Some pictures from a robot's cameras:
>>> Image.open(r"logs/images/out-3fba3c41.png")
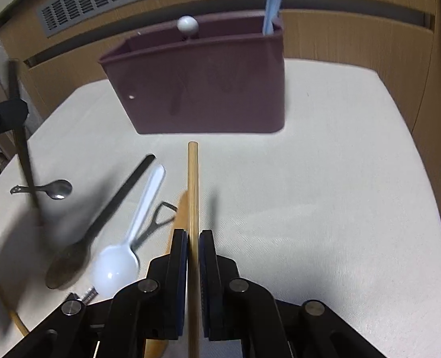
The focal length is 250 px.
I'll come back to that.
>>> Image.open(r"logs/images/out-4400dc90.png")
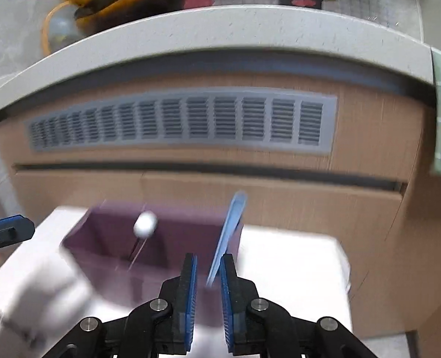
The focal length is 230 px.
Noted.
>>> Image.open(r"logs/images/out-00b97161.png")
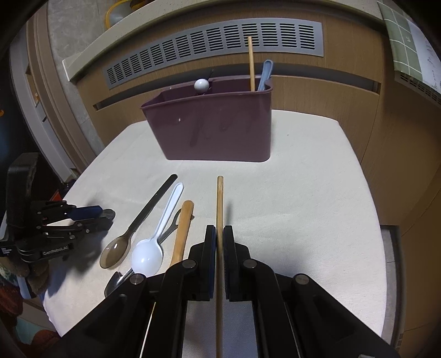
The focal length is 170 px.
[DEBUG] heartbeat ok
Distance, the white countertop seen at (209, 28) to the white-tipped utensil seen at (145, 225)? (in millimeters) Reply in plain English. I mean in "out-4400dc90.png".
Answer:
The white countertop seen at (209, 28) and the white-tipped utensil seen at (145, 225) sit about 234 mm from each other.
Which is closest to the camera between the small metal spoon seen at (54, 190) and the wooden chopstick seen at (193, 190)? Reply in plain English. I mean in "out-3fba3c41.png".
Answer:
In the depth comparison of the small metal spoon seen at (54, 190) and the wooden chopstick seen at (193, 190), the closer one is the wooden chopstick.
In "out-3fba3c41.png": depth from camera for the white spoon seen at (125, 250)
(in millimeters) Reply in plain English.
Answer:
By my estimate, the white spoon seen at (125, 250) is 172 mm from the camera.
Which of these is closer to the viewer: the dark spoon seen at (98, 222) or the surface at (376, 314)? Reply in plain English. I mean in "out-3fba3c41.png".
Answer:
Between the dark spoon seen at (98, 222) and the surface at (376, 314), the one that comes first in depth is the surface at (376, 314).
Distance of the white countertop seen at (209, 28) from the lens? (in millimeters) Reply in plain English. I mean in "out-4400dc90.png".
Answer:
The distance between the lens and the white countertop seen at (209, 28) is 228 mm.
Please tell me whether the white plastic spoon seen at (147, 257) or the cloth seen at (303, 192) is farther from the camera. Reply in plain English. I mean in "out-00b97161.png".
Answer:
For the white plastic spoon seen at (147, 257) versus the cloth seen at (303, 192), the deeper object is the cloth.
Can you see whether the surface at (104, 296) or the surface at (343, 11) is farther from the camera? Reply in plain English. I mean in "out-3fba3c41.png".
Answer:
Ranking the surface at (104, 296) and the surface at (343, 11) by depth, the farther comes out as the surface at (343, 11).
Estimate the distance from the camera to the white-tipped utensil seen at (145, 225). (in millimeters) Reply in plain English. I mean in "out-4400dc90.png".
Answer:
Measured from the camera, the white-tipped utensil seen at (145, 225) is 214 mm away.
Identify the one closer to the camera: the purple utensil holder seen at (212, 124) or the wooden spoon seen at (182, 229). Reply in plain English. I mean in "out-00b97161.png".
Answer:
Of the purple utensil holder seen at (212, 124) and the wooden spoon seen at (182, 229), nearest the camera position is the wooden spoon.
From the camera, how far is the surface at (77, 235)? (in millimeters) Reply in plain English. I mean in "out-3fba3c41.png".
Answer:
The picture puts the surface at (77, 235) at a depth of 198 mm.
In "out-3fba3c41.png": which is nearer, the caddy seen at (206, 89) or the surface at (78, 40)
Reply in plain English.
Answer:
The nearer to the camera, of the caddy seen at (206, 89) and the surface at (78, 40), is the caddy seen at (206, 89).
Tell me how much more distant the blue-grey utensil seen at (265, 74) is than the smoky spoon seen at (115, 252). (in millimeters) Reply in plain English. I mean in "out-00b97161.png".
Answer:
Depth-wise, the blue-grey utensil seen at (265, 74) exceeds the smoky spoon seen at (115, 252) by 29 mm.
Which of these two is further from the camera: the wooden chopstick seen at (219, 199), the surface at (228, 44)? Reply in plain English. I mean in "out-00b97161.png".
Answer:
Of the wooden chopstick seen at (219, 199) and the surface at (228, 44), the camera is farther from the surface at (228, 44).
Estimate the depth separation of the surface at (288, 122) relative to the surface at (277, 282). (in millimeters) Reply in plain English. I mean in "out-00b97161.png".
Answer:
The depth gap between the surface at (277, 282) and the farther surface at (288, 122) is 238 mm.
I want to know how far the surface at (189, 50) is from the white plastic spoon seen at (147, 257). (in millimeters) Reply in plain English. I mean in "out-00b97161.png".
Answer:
Between the surface at (189, 50) and the white plastic spoon seen at (147, 257), the distance is 401 mm.
